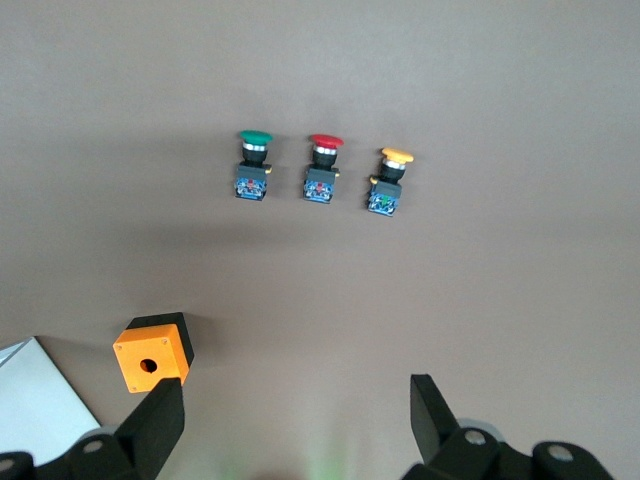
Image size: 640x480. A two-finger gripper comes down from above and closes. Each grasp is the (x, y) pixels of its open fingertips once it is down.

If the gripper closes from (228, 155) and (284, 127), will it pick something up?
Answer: Yes

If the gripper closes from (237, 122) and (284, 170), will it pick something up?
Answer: Yes

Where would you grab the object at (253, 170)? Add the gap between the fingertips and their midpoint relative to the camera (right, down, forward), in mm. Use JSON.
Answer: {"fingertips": [[232, 160], [279, 168]], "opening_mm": 57, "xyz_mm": [-80, -93, 471]}

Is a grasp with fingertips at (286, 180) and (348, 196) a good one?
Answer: Yes

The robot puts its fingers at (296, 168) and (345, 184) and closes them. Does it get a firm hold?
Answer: Yes

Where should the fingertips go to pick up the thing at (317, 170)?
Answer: [[300, 164], [346, 172]]

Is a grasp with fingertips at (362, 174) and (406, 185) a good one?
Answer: Yes

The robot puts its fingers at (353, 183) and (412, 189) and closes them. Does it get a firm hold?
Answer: Yes

